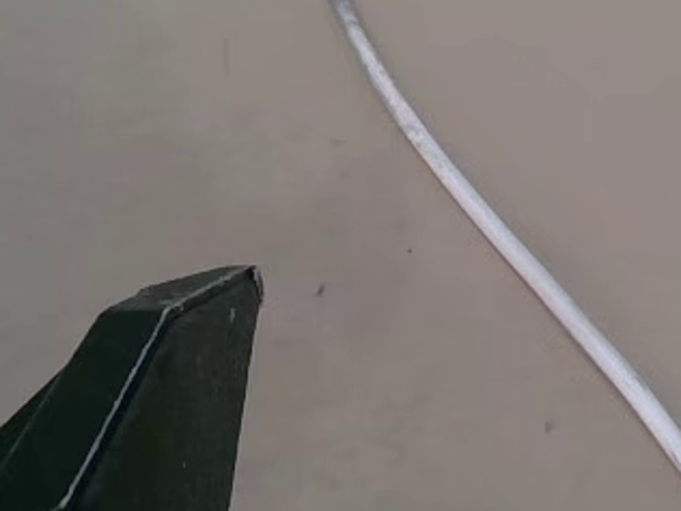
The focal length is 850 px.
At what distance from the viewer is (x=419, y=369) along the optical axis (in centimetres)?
24.1

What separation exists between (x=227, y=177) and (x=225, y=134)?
17 mm

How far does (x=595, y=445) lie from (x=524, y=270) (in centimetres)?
5.8

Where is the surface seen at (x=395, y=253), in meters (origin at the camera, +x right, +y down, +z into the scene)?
(0.017, -0.001, 0.261)

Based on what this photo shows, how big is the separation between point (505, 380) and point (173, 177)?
0.372 feet

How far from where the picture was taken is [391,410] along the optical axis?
23.2cm

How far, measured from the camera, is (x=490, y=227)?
0.885 ft

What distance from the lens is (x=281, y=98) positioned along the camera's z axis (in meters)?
0.283

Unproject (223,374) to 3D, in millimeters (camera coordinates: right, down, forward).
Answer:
(-12, 12, 92)

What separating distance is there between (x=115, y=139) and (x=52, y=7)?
5.7 cm

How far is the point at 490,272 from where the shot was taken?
0.265m

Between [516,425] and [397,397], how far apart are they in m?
0.035

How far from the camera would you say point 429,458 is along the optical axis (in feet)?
0.745

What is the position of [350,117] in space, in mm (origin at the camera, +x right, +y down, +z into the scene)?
(4, -46, 285)

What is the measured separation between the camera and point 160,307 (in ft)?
0.263

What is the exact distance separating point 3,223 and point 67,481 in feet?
0.605

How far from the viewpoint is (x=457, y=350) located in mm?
247

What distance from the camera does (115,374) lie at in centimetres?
7.3
